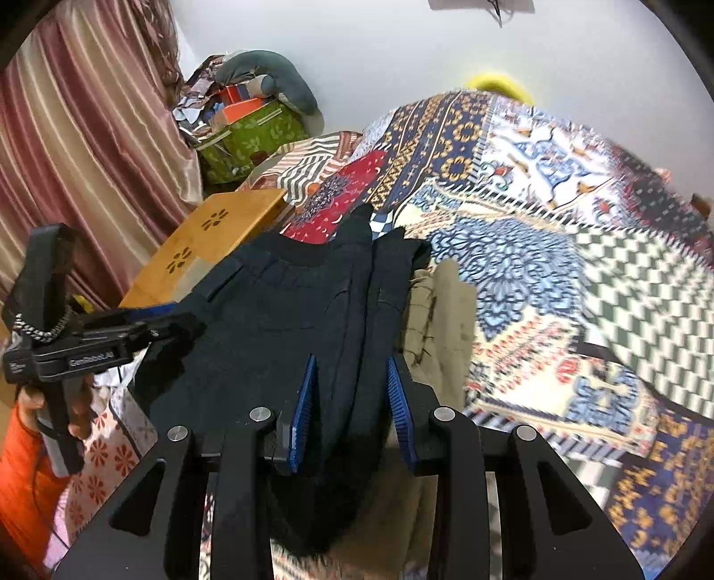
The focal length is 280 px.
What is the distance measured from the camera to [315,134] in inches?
54.98

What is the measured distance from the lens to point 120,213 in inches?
39.36

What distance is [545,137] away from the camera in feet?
0.93

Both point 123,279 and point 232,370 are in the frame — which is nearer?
point 232,370

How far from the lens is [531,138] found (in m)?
0.29

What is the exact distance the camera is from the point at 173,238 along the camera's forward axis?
0.62 metres

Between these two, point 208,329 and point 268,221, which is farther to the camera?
point 268,221

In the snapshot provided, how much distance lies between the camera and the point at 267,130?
115.4 cm

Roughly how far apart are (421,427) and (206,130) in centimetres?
161.7

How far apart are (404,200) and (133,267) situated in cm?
144.8

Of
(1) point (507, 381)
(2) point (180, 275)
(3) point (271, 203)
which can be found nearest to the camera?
(1) point (507, 381)

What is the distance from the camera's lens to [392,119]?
0.44 m

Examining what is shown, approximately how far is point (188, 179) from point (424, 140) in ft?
4.64

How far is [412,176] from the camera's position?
0.995 feet

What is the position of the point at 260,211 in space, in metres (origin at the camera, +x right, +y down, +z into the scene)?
(-0.185, -0.179, 0.544)

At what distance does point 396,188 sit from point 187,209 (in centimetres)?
143.4

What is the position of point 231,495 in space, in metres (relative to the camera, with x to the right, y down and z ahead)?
(-0.025, 0.043, 0.044)

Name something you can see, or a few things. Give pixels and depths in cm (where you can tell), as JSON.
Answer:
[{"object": "green bag", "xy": [250, 134], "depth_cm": 109.0}, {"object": "patchwork quilt", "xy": [558, 268]}, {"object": "khaki garment", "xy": [442, 321]}, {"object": "pants", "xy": [286, 321], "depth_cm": 17.4}]
